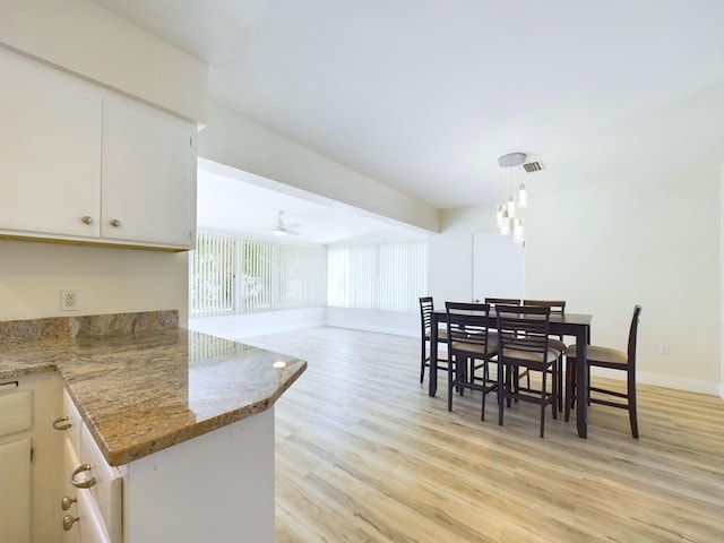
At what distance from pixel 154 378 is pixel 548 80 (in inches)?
104

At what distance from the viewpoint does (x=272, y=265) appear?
7.57 m

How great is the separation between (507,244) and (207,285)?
5.55 m

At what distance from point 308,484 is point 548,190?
14.7 ft

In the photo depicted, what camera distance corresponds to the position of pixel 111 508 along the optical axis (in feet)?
2.22

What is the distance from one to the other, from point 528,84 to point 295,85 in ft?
5.04

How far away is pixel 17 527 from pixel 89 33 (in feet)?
6.82

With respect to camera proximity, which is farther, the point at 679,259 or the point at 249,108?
the point at 679,259

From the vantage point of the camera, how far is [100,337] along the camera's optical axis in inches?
65.1

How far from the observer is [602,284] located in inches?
162

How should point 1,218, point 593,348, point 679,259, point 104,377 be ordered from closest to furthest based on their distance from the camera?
point 104,377
point 1,218
point 593,348
point 679,259

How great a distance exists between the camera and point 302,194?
3.22 meters

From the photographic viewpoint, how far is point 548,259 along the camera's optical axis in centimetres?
453

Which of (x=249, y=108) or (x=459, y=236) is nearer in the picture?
(x=249, y=108)

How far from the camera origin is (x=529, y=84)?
209cm

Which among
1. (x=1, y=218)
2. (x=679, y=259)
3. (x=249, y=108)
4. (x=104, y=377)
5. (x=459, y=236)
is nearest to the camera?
(x=104, y=377)

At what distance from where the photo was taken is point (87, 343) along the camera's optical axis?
1.52 m

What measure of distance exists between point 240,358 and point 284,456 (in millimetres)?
1345

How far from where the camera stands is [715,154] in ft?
10.4

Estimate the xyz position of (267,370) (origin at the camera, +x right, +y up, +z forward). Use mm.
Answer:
(-328, -343, 1111)

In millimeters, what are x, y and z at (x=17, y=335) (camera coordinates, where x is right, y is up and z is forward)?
(-1589, -295, 1478)

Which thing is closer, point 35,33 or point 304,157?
point 35,33

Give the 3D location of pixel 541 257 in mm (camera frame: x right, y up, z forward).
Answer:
(2565, 202, 4582)
